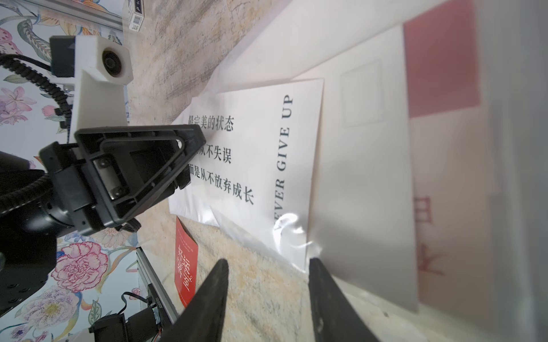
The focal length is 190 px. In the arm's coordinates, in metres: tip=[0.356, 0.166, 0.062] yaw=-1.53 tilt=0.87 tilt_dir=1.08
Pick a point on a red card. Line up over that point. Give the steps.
Red card: at (185, 245)
Going straight down, the gripper lands at: (298, 254)
Gap right in the picture ≈ -0.250 m
Gap up in the picture ≈ -0.090 m, ignoring height (the point only appears above the landing spot because of the viewpoint)
Picture right, in the arm's axes = (cos(yaw), sin(yaw)) = (cos(-1.53), sin(-1.53)) = (0.041, -0.999)
Picture up, in the arm's axes = (-sin(yaw), cos(yaw)) = (0.999, 0.041)
Move = gap right × picture right + gap up × picture up = -0.250 × (0.041, -0.999) + (-0.090) × (0.999, 0.041) = (-0.100, 0.246) m
Target = tip + move = (0.356, 0.166) + (-0.100, 0.246) = (0.256, 0.412) m
Length of the move = √((-0.100)² + 0.246²) = 0.266 m
Lined up to begin with (within 0.02 m)? 0.266 ≥ 0.02, so no
